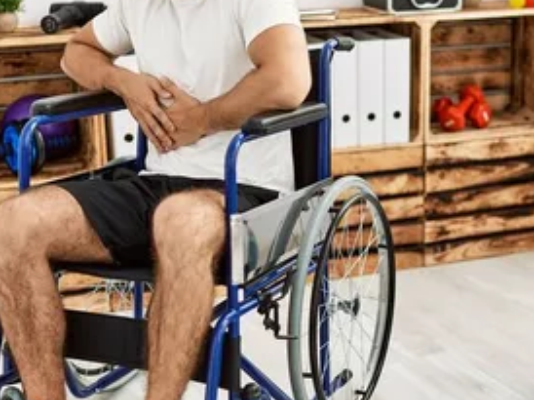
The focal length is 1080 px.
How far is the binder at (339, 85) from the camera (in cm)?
327.0
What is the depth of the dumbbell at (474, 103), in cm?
357.8
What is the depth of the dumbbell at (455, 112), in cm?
353.5
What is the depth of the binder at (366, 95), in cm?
329.5
